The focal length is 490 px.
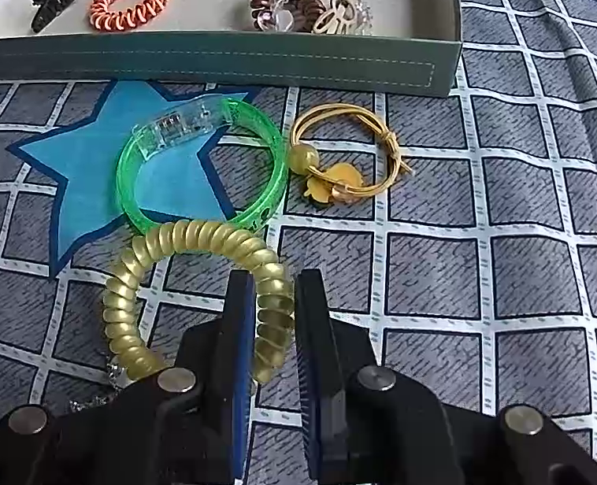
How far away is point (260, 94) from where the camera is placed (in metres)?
0.23

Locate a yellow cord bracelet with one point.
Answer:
(347, 155)

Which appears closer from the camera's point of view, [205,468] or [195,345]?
[205,468]

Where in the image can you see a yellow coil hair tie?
(190, 273)

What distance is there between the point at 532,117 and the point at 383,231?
103mm

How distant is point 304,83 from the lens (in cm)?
22.8

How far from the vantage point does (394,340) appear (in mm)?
173

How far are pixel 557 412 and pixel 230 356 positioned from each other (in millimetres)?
130

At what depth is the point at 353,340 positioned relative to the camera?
0.10 meters

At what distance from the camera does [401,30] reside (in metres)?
0.25

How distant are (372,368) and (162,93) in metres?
0.20

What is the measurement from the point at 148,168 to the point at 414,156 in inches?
4.77

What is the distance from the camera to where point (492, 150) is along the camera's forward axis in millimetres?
205

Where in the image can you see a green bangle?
(198,163)

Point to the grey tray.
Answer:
(205, 61)

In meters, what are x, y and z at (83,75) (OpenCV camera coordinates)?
(-0.121, -0.091, 0.241)

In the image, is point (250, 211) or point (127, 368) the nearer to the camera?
point (127, 368)

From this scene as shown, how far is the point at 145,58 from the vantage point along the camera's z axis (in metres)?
0.22

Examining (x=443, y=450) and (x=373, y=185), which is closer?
(x=443, y=450)

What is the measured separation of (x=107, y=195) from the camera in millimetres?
208

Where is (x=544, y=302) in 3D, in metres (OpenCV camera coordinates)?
(0.095, 0.026, 0.169)
